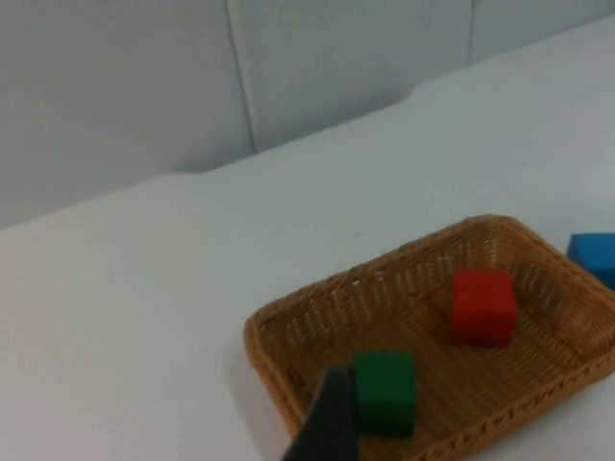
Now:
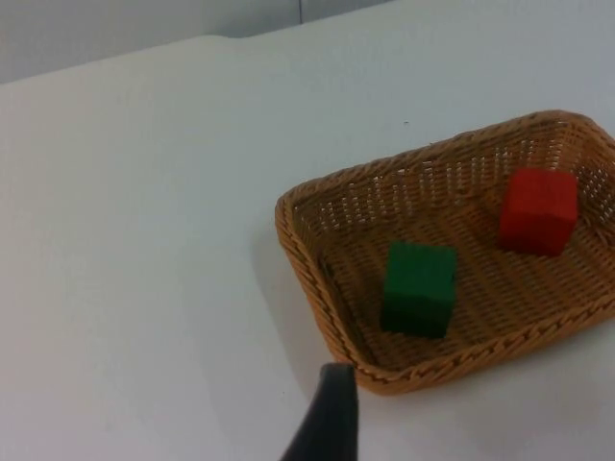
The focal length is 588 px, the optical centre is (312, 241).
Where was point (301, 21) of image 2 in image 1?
[255, 151]
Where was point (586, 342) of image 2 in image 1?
[543, 426]
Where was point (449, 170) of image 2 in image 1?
[398, 277]
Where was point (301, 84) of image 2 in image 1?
[260, 208]
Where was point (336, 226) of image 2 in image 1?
[303, 339]
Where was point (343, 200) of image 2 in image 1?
[306, 315]
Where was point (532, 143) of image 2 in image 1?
[469, 245]
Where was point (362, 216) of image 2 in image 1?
[326, 327]
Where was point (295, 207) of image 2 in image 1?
[262, 328]
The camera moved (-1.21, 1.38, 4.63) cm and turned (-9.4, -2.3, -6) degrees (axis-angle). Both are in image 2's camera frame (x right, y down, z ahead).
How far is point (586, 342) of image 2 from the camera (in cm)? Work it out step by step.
In image 1: (543, 426)
Lens distortion: small
Corrected for the turn = (543, 426) rotated by (9.4, 2.3, 6) degrees = (545, 350)
Parallax in x = 545 - 586 = -41 px
Pixels from centre = 545 - 312 = 233 px
Depth = (focal length × move right - pixels from centre × move ahead) / parallax = (588 × (-1.21) - 233 × 4.63) / (-41) = (-711.48 - 1078.79) / (-41) = -1790.27 / (-41) = 43.7 cm
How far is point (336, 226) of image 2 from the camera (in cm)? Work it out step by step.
In image 1: (303, 339)
Lens distortion: small
Corrected for the turn = (303, 339) rotated by (9.4, 2.3, 6) degrees = (322, 242)
Parallax in y = 242 - 226 = 16 px
Pixels from centre = 242 - 241 = 1 px
Depth = (focal length × move down - pixels from centre × move ahead) / parallax = (588 × 1.38 - 1 × 4.63) / 16 = (811.44 - 4.63) / 16 = 806.81 / 16 = 50.4 cm
